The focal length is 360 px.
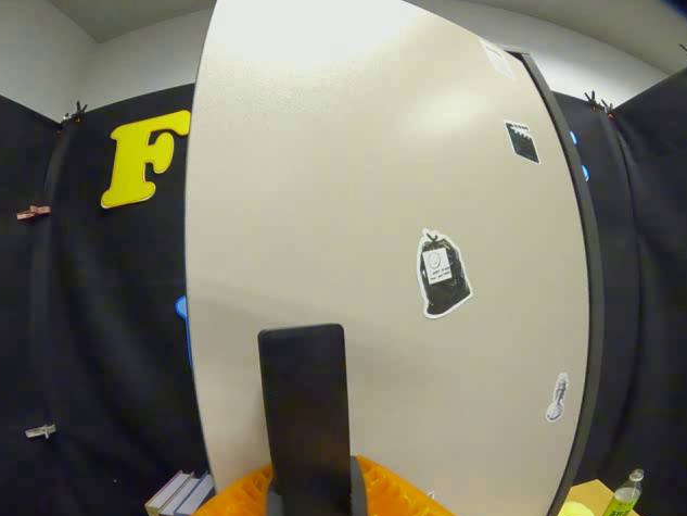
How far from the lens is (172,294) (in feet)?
2.441

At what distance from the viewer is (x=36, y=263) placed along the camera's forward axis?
706 millimetres

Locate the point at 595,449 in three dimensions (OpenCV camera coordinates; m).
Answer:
(0.696, 0.538, 0.635)

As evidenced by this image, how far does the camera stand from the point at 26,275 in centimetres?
68.5

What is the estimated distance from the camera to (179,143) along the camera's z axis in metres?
0.825

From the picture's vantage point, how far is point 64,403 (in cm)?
63.3

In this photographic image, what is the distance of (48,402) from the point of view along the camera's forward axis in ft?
2.038

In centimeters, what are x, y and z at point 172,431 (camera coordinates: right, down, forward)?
(-40.0, 45.2, 66.3)

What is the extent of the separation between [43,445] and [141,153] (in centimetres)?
93.3

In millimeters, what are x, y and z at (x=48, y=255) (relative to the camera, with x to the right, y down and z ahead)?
(-787, -46, 719)

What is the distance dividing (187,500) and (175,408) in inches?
13.68

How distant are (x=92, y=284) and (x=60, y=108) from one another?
2.769 ft

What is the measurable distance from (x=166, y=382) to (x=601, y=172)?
123.9 centimetres

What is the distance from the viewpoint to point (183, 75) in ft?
2.990

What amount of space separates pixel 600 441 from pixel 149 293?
124.3 cm

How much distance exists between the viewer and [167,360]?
0.708 metres

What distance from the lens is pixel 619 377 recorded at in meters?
0.657

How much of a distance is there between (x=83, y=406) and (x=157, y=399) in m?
0.237
